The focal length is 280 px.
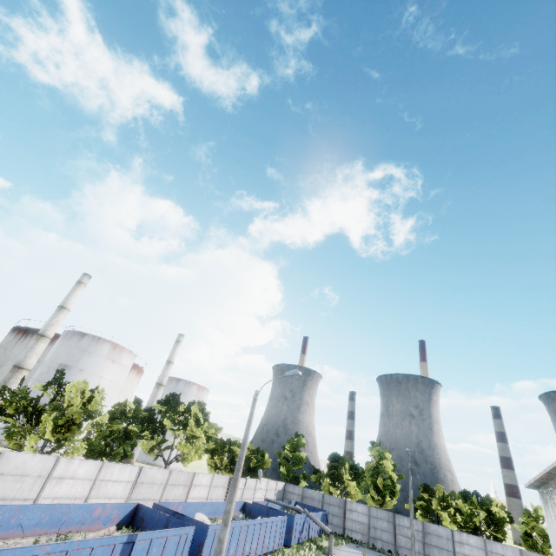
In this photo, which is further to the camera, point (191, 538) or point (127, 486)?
point (127, 486)

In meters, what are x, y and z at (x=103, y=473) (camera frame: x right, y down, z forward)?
(-10.87, 12.17, 17.34)

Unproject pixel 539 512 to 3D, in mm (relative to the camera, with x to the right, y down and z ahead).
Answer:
(29947, 26858, 31891)

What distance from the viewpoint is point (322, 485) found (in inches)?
1642

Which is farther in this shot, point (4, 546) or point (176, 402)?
point (176, 402)

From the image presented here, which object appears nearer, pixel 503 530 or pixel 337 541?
pixel 337 541

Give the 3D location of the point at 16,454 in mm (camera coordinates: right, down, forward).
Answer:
(-12883, 8724, 13719)

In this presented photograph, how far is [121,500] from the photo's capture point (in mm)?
18203

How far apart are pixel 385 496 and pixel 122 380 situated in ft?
150

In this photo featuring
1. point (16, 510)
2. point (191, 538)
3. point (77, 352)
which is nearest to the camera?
point (16, 510)

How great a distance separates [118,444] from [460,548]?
36476 millimetres

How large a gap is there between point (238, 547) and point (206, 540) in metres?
4.04

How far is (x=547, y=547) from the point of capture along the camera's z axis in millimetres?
30688

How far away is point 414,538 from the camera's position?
30.3 meters

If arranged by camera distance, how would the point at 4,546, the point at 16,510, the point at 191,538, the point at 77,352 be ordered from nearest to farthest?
the point at 4,546
the point at 16,510
the point at 191,538
the point at 77,352

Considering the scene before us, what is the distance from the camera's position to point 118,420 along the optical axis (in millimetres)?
23516

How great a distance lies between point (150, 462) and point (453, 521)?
53.0 metres

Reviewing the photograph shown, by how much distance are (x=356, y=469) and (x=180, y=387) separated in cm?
4167

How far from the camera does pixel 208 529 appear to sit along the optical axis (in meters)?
15.4

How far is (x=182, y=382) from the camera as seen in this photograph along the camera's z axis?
6506 cm

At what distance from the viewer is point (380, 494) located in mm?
34344

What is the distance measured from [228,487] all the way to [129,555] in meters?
19.3

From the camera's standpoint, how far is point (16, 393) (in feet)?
56.1
